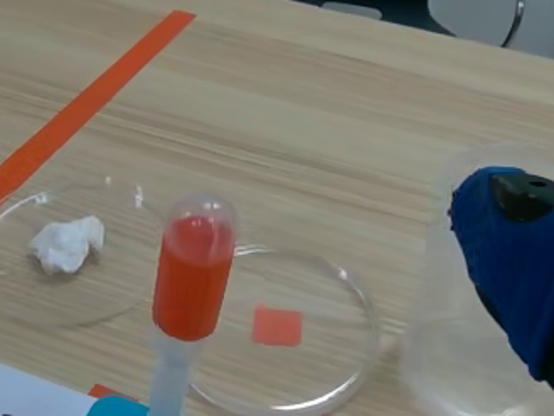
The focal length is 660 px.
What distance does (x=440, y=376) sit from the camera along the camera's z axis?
25.8cm

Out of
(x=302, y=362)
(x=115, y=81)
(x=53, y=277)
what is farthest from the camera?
(x=115, y=81)

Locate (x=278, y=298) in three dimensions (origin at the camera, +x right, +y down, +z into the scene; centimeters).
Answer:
(0.1, 4.2, 30.8)

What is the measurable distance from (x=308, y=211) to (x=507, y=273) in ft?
0.827

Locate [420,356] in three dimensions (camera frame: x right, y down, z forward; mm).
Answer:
(58, 60, 270)

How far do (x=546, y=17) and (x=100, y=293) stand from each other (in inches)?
67.31

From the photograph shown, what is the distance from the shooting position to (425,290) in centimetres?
25.7

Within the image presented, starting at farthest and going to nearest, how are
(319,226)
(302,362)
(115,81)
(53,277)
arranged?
1. (115,81)
2. (319,226)
3. (53,277)
4. (302,362)

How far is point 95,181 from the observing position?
1.171 ft

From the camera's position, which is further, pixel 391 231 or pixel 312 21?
pixel 312 21

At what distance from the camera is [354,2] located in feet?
3.952

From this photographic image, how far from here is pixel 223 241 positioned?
111mm

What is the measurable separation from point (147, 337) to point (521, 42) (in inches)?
68.76

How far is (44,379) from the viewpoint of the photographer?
265 mm

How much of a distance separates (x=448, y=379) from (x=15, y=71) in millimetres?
334

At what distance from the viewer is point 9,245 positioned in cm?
31.6

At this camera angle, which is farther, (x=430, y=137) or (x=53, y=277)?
(x=430, y=137)

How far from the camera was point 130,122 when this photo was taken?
0.399 meters

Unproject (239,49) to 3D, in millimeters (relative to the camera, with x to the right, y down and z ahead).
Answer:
(-27, -117, 480)

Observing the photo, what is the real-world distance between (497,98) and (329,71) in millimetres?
120

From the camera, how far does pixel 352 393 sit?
0.903 feet

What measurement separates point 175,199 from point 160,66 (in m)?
0.139

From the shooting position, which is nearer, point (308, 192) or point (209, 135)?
point (308, 192)
